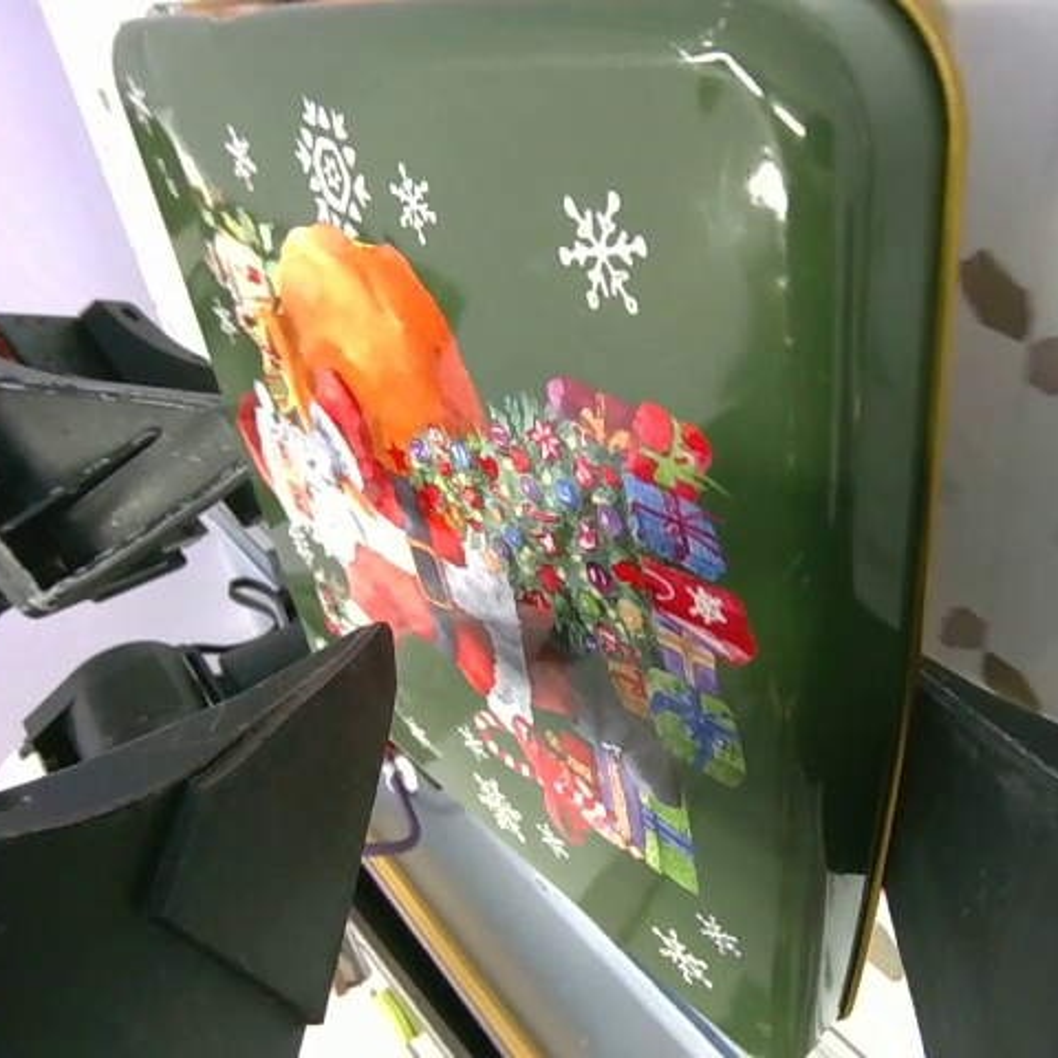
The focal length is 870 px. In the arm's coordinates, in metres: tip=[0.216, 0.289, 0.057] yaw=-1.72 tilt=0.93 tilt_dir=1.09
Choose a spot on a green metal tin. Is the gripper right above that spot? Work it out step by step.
Green metal tin: pixel (585, 384)
Where the gripper would land: (615, 646)
Gap right in the image ≈ 0.011 m (as if seen from straight overhead; perspective puts the point's pixel left of the landing spot)
Gap up in the image ≈ 0.056 m
Image right, in the arm's axes = (cos(yaw), sin(yaw)) = (cos(-1.72), sin(-1.72)) = (-0.149, -0.989)
Image up, in the arm's axes = (-sin(yaw), cos(yaw)) = (0.989, -0.149)
Move = gap right × image right + gap up × image up = 0.011 × (-0.149, -0.989) + 0.056 × (0.989, -0.149) = (0.054, -0.019) m
Target = tip + move = (0.216, 0.289) + (0.054, -0.019) = (0.270, 0.270) m
Length of the move = √(0.054² + (-0.019)²) = 0.057 m
Lined up (within 0.02 m)? 0.057 ≥ 0.02, so no
